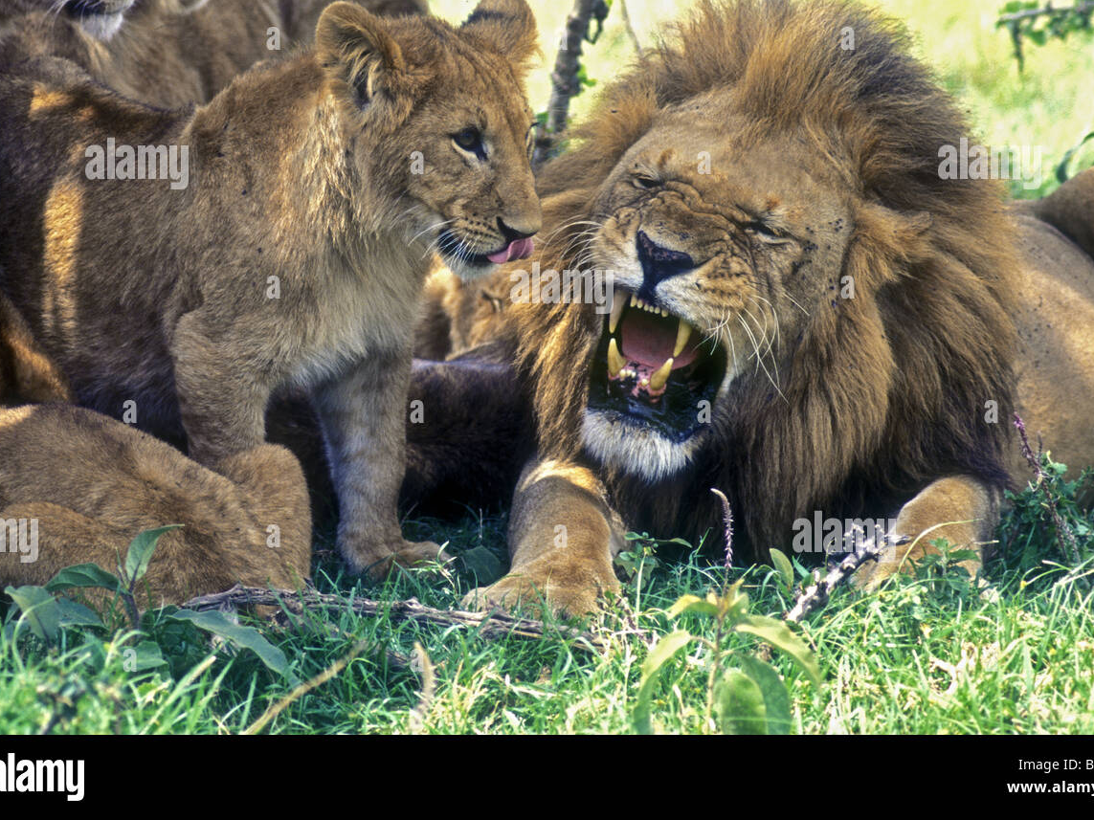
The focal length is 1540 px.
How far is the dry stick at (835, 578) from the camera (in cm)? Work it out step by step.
Edges: (785, 620), (899, 535)
True size ≈ 30.6 cm
Size in the image = sqrt((899 - 785)^2 + (620 - 535)^2) = 142 px
Depth = focal length * true size / size in the image = 1540 * 30.6 / 142 = 331.9 cm
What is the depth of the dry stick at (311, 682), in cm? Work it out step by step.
Edges: (243, 734), (366, 644)
True size ≈ 29.5 cm
Size in the image = sqrt((366 - 243)^2 + (734 - 644)^2) = 152 px
Depth = focal length * true size / size in the image = 1540 * 29.5 / 152 = 298.9 cm
